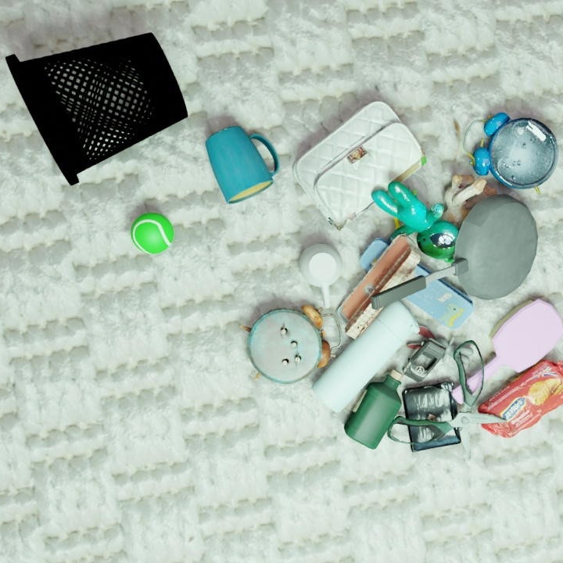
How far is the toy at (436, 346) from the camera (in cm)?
122.5
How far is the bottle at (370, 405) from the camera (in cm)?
120.2
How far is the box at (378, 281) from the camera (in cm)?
116.2
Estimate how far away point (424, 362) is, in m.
1.185
